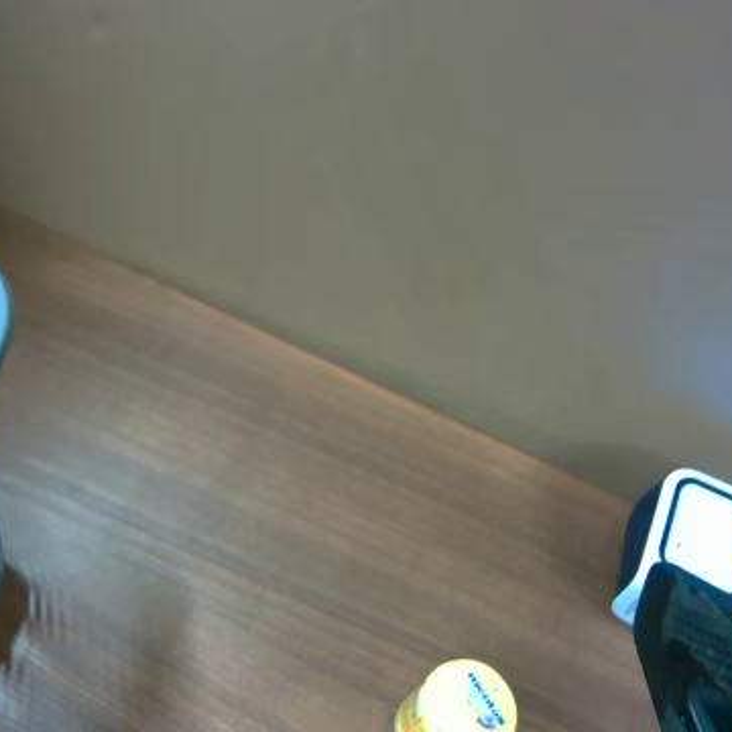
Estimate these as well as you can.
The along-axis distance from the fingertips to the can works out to 0.196 m.
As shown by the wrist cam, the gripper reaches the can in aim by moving down.
